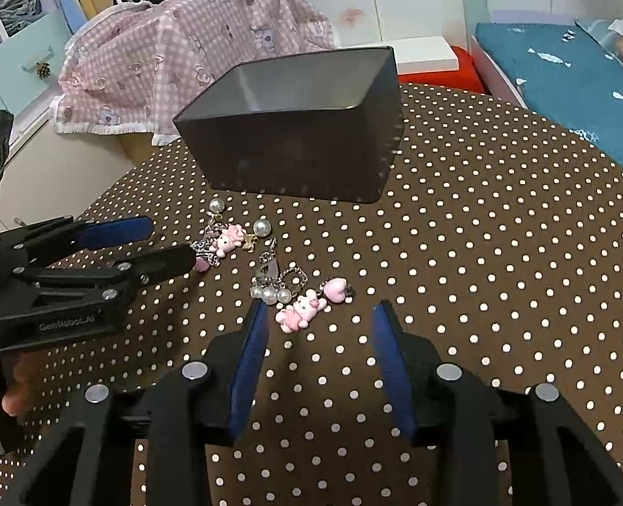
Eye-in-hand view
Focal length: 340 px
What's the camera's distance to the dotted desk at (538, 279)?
142 mm
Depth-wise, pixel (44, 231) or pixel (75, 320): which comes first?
Pixel (75, 320)
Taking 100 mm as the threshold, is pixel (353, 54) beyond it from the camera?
Yes
